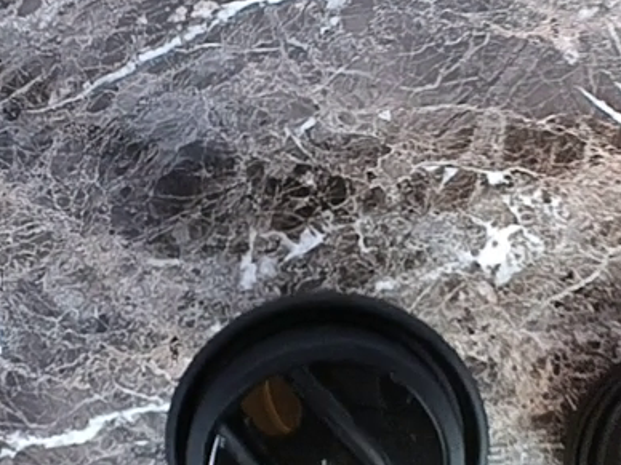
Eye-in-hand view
Estimate the distance between the camera and point [103, 198]. Report lengths in cm. Return JSON.
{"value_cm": 26.2}
Could you estimate how far point [0, 203] is from the camera (cm)? Return JSON.
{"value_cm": 26.7}
Out of point [591, 414] and point [432, 248], which one is the farther away? Return JSON.
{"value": "point [432, 248]"}
